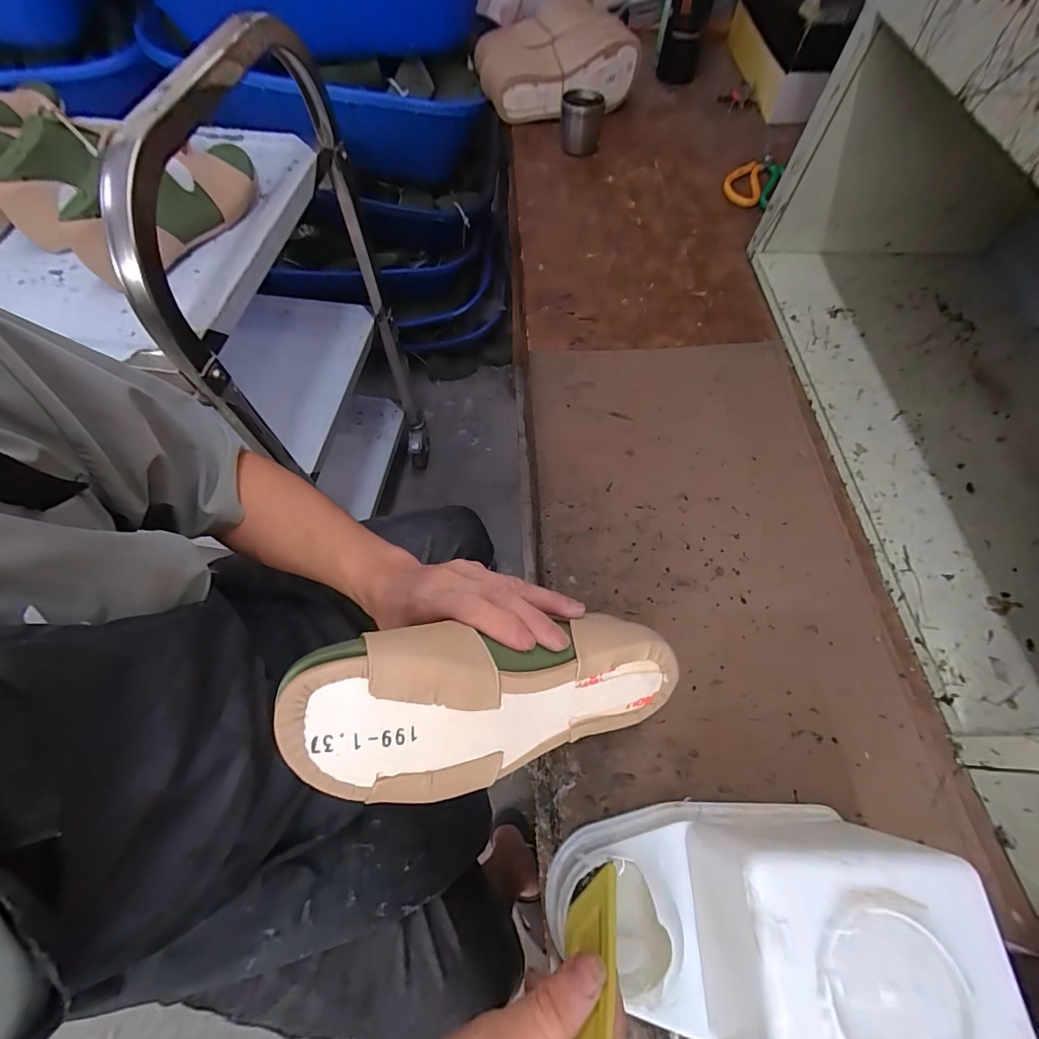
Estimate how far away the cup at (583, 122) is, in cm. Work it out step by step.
Edge pixels: (585, 89), (577, 157)
True size ≈ 10.5 cm
Size in pixels = √((585 - 577)² + (157 - 89)²) = 68 px
Focal length ≈ 440 px
Distance = focal length × true size / size in pixels = 440 × 10.5 / 68 = 67.9 cm
